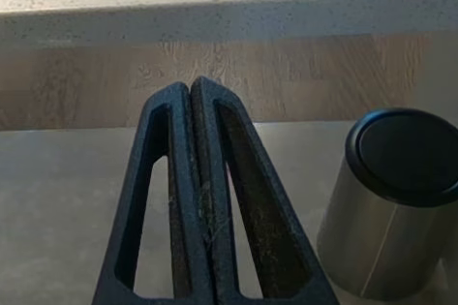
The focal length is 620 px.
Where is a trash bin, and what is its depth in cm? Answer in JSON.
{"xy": [407, 173], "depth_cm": 96.7}
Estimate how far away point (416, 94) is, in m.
1.279
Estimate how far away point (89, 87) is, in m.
1.545
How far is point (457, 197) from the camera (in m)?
0.934
